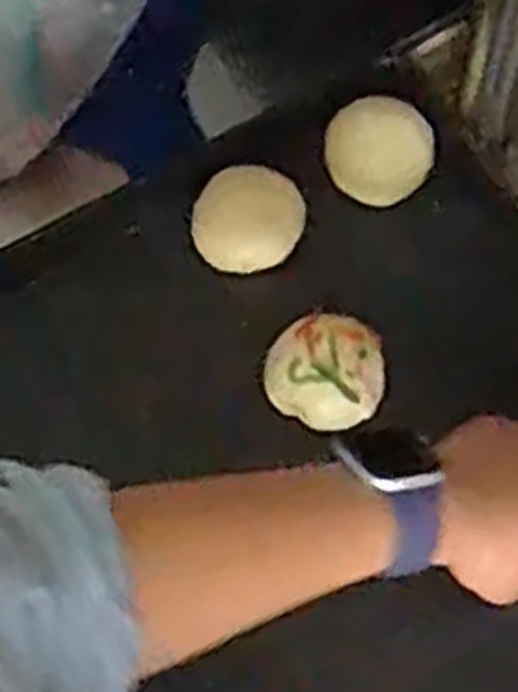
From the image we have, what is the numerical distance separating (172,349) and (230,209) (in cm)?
9.1

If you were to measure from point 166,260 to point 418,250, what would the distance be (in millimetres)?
152

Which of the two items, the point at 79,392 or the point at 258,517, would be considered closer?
the point at 258,517

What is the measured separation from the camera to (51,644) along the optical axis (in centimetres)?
35.6

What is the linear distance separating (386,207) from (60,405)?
0.233 metres

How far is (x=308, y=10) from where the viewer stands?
28.11 inches

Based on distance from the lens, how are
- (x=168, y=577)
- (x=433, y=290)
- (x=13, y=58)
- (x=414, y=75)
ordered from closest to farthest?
(x=168, y=577) < (x=13, y=58) < (x=433, y=290) < (x=414, y=75)

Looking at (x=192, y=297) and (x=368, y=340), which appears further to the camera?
(x=192, y=297)

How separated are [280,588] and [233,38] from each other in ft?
1.276

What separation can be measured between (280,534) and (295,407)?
7.29 inches

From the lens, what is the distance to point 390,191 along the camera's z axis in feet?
2.303

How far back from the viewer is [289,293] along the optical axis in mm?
690

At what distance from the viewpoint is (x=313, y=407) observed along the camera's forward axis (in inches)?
24.54

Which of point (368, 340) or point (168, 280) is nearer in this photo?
point (368, 340)

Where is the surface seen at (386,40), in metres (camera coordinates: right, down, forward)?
(0.080, -0.189, 0.719)

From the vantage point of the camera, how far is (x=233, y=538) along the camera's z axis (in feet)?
1.448

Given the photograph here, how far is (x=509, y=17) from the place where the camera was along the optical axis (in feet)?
2.128

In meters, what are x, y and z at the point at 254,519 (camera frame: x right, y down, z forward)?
(-0.002, 0.069, 0.446)

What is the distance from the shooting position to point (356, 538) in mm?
457

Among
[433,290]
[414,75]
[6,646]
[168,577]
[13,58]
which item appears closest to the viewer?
[6,646]

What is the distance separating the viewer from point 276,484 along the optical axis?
460 mm

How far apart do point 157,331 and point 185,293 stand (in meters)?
0.028

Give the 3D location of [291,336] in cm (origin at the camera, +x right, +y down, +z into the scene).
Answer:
(1.8, -0.5, 63.6)
